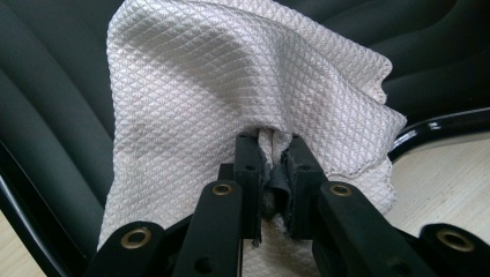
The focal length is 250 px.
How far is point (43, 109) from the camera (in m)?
0.233
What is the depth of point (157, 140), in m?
0.140
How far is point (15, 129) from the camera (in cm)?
23.3
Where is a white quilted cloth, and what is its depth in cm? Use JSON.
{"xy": [229, 66], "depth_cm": 10.6}
